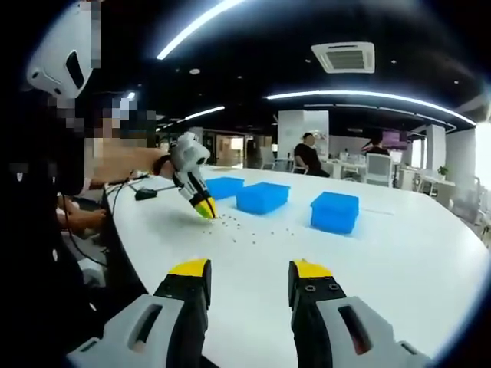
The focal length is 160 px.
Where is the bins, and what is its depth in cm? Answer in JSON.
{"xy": [262, 198], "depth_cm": 43.5}
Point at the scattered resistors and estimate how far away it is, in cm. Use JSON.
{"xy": [253, 234], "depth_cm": 33.7}
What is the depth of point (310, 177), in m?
1.061
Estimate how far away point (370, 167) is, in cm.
189.1
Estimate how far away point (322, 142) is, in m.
3.721
